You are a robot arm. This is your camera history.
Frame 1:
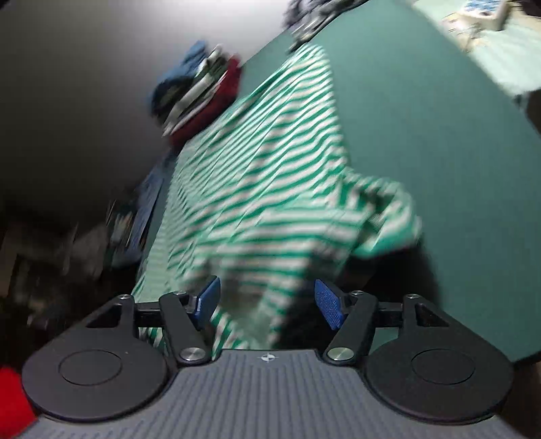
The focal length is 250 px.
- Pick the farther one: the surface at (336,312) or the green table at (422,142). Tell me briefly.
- Probably the green table at (422,142).
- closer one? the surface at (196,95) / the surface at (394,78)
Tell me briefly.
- The closer one is the surface at (394,78).
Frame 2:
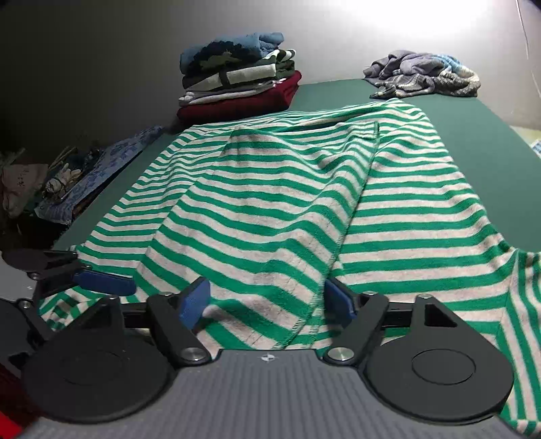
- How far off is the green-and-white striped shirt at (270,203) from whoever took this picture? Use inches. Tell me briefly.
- 8.9 inches.
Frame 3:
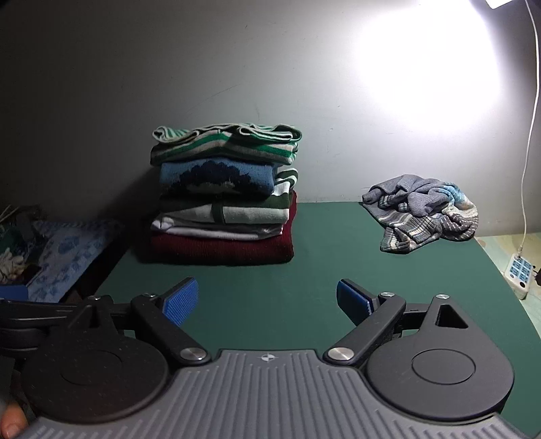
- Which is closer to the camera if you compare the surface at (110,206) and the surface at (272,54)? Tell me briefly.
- The surface at (272,54) is closest.
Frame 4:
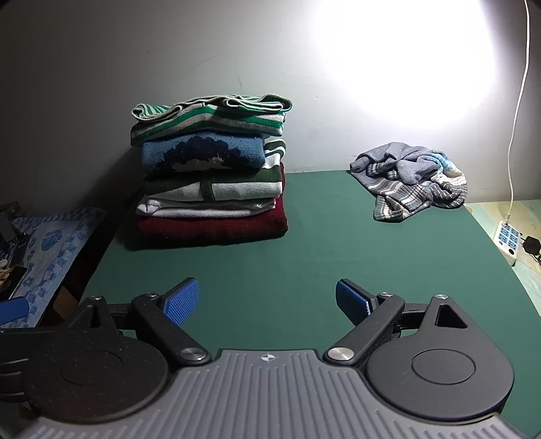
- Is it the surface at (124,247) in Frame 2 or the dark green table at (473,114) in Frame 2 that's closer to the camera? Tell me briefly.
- The surface at (124,247) in Frame 2, I think.
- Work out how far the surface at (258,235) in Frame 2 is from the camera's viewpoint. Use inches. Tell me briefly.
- 8.0 inches, roughly.
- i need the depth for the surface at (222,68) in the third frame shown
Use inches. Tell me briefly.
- 18.8 inches from the camera.
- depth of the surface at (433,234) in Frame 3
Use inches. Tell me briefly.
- Roughly 17.7 inches from the viewpoint.
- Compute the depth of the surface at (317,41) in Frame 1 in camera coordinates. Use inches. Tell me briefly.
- Approximately 16.1 inches.
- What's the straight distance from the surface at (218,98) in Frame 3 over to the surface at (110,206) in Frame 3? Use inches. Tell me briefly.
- Best guess: 18.1 inches.
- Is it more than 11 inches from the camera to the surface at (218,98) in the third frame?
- Yes.
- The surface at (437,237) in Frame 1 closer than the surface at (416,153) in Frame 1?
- Yes.
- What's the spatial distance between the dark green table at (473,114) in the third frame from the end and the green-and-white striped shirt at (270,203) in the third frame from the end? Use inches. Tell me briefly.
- Just about 16.0 inches.
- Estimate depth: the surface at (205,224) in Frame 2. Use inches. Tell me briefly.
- The surface at (205,224) in Frame 2 sits about 9.0 inches away.
